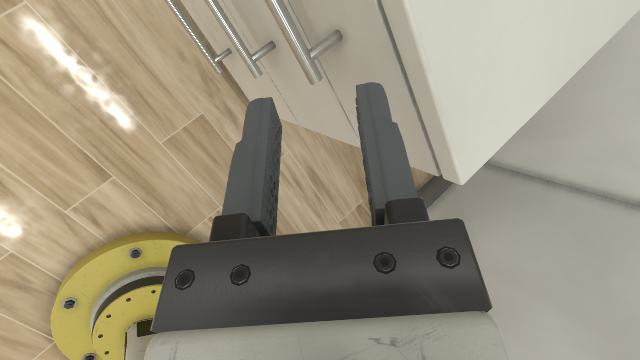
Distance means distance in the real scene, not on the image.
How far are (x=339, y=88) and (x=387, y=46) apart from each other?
0.348ft

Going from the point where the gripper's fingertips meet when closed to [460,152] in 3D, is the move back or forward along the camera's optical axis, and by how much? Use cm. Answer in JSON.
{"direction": "forward", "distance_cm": 13.0}

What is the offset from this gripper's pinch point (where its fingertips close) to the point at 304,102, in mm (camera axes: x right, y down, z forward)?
(-20, -79, 313)

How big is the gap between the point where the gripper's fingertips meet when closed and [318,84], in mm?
249

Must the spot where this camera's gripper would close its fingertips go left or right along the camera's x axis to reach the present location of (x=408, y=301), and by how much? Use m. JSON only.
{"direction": "right", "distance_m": 0.019}

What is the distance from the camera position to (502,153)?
102.4 centimetres

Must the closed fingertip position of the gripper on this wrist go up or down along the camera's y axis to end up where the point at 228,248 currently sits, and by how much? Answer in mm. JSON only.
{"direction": "down", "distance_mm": 46}

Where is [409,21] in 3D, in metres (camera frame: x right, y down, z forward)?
(0.056, -0.099, 0.196)

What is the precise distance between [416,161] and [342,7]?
0.153 metres

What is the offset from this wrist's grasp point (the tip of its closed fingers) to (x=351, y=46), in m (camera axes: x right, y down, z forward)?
(0.028, -0.081, 0.134)

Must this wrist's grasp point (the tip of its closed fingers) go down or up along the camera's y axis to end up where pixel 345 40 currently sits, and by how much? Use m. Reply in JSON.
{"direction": "up", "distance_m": 0.087}

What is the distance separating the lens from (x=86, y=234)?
2.207ft

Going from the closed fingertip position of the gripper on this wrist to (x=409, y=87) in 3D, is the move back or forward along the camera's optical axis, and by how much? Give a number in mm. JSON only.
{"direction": "forward", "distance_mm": 115}

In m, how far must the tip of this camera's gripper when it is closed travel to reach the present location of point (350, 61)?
0.171

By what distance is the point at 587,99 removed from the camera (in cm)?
70.7

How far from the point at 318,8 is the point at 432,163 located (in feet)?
0.546

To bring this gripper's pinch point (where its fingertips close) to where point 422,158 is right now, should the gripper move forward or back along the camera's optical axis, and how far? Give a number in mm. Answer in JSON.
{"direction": "forward", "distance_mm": 166}

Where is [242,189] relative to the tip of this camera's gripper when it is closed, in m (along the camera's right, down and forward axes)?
(-0.022, 0.033, -0.031)

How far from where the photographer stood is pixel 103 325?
640mm

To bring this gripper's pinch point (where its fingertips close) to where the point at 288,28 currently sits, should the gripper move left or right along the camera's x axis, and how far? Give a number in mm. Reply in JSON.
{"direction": "left", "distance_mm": 22}
